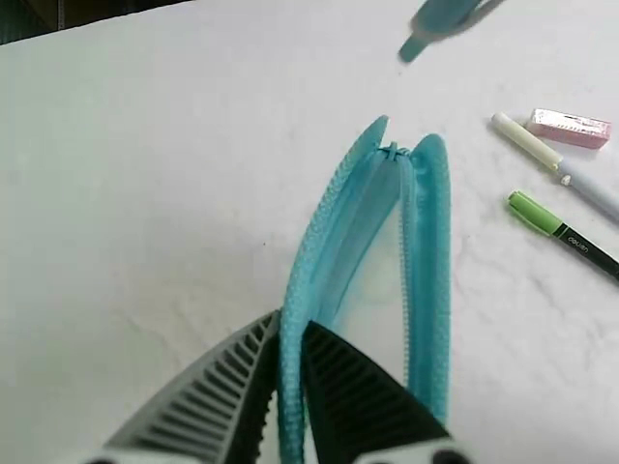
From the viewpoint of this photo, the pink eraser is 0.348m away.
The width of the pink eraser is 0.024m.
